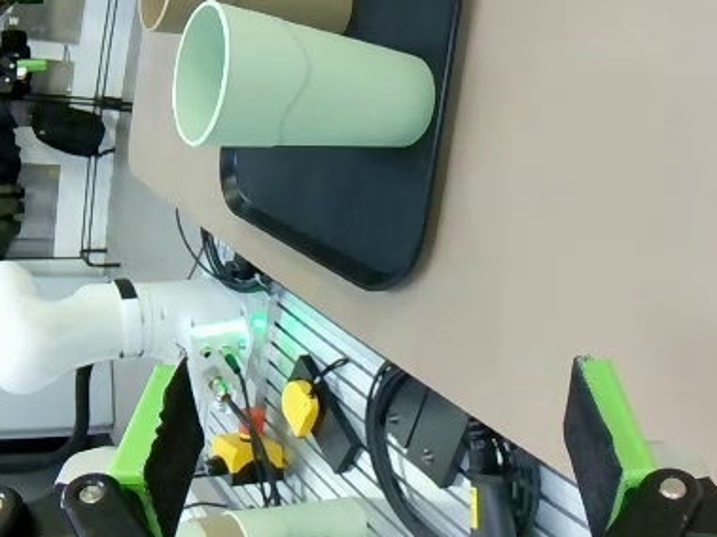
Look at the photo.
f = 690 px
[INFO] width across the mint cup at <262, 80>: 7.2 centimeters
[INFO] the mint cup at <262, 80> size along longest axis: 17.0 centimeters
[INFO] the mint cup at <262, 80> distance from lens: 37.7 centimeters
